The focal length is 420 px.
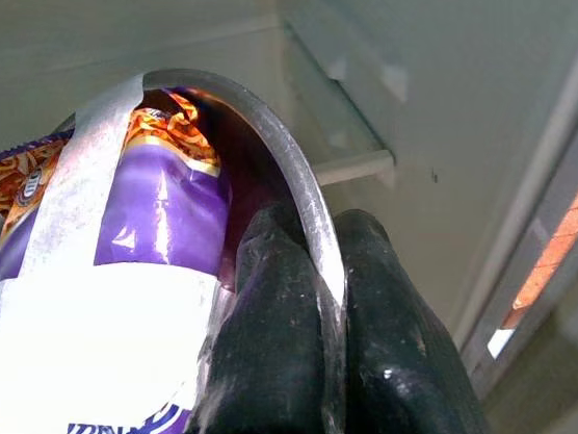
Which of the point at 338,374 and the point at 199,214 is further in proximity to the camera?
the point at 199,214

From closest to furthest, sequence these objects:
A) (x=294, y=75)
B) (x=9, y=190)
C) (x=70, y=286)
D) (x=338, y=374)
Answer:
(x=338, y=374) < (x=70, y=286) < (x=9, y=190) < (x=294, y=75)

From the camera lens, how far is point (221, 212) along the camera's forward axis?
113 millimetres

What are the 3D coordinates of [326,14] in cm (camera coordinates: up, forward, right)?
(12.9, 26.3, 2.4)

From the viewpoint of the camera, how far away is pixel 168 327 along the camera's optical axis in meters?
0.10

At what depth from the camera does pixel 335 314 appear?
0.225 feet

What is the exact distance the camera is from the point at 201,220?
0.349 ft

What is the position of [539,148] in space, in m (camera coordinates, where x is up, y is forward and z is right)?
(0.022, 0.136, 0.082)

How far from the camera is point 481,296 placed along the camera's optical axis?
7.73 inches

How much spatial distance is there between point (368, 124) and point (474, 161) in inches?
3.51

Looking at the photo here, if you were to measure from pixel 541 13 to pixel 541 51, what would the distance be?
0.035 feet

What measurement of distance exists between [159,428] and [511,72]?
14.5cm

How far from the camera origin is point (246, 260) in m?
0.09

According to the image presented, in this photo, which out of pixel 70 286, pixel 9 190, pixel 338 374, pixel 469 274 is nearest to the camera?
pixel 338 374

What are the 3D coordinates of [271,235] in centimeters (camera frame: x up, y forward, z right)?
(-0.4, 9.1, -0.4)

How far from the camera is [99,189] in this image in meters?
0.11

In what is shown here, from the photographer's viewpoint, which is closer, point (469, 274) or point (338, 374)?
point (338, 374)

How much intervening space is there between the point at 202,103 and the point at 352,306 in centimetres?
8.0

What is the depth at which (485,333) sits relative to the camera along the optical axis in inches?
8.03

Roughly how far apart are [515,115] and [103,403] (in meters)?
0.15

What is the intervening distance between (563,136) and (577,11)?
0.04 metres

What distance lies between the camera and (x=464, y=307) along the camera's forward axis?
0.696ft

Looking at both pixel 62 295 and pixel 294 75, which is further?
pixel 294 75
